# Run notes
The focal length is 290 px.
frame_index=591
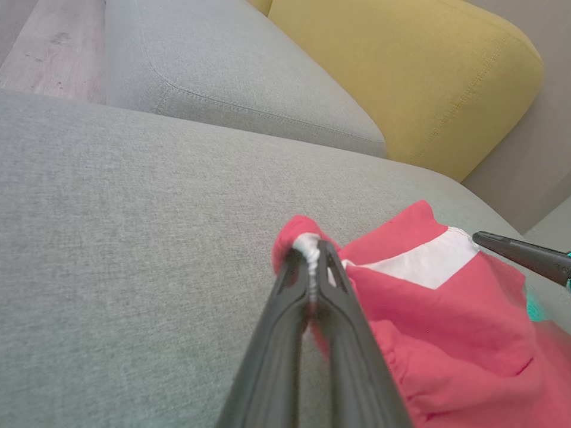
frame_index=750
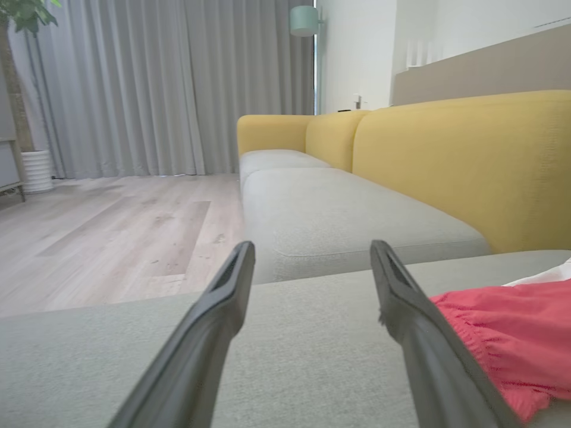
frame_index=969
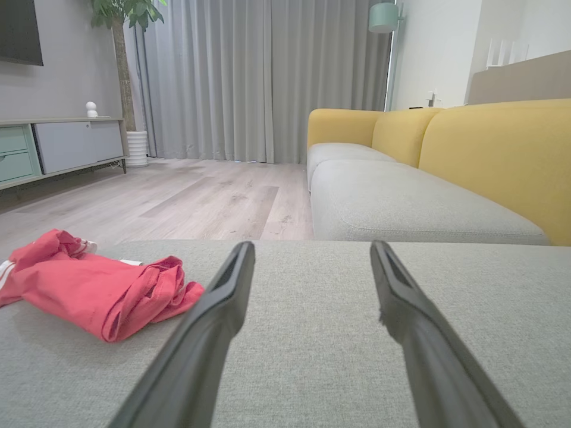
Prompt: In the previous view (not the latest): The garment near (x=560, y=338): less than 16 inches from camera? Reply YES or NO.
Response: YES.

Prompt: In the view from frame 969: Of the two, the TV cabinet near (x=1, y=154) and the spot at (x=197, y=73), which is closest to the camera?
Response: The TV cabinet near (x=1, y=154).

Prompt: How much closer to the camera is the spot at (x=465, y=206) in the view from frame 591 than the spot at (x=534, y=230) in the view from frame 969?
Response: 8.3 inches.

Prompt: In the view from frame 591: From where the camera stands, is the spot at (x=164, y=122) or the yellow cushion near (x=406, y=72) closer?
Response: The spot at (x=164, y=122).

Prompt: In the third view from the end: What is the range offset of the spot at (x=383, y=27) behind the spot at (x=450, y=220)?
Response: About 16.9 inches.

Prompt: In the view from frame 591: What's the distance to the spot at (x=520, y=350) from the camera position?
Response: About 6.4 inches.

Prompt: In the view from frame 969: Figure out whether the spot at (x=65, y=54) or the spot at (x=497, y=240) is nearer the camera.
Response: The spot at (x=497, y=240).

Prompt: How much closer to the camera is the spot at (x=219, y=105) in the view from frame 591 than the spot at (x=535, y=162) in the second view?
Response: 5.0 inches.

